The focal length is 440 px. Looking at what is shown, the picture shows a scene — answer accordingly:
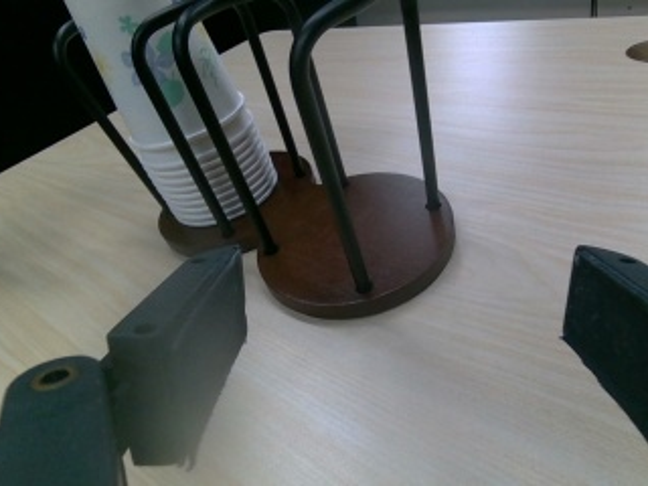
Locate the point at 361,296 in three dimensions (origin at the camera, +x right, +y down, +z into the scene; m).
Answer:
(0.017, 0.024, 0.198)

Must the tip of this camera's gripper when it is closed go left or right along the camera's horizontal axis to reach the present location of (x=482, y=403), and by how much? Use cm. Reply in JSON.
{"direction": "right", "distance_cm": 3.8}

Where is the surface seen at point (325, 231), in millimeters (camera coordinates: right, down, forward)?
(1, -6, 242)

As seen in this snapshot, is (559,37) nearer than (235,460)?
No

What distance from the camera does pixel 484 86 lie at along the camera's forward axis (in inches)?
13.77

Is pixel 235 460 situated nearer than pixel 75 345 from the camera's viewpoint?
Yes

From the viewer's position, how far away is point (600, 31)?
0.37 meters

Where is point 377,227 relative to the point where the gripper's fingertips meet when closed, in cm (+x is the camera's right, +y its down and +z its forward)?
(0.9, -1.4, 12.1)

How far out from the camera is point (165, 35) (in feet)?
0.72

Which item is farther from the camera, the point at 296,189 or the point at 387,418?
the point at 296,189

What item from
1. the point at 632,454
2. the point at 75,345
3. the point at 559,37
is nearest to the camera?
the point at 632,454

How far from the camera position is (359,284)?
19.7 cm

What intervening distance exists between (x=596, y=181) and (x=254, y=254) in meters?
0.20

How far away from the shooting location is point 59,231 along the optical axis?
1.159ft

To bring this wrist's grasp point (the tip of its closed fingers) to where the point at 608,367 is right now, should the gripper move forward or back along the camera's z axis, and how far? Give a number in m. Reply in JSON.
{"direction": "back", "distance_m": 0.034}

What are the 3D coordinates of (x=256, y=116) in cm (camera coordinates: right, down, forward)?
(-6.4, -12.2, 43.0)

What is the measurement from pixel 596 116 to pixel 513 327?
0.18 m

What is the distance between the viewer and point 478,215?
233 millimetres

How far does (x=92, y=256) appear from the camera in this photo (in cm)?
31.3

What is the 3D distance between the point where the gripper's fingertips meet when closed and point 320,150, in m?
0.06

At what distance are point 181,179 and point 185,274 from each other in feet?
0.60

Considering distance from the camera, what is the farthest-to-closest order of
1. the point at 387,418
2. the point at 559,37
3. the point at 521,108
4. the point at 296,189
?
the point at 559,37 → the point at 521,108 → the point at 296,189 → the point at 387,418

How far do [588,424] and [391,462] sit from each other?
0.07 m

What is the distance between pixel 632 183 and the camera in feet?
0.71

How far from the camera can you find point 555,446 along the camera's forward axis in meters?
0.14

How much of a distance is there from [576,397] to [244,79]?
0.49 meters

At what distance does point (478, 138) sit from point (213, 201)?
17.8 centimetres
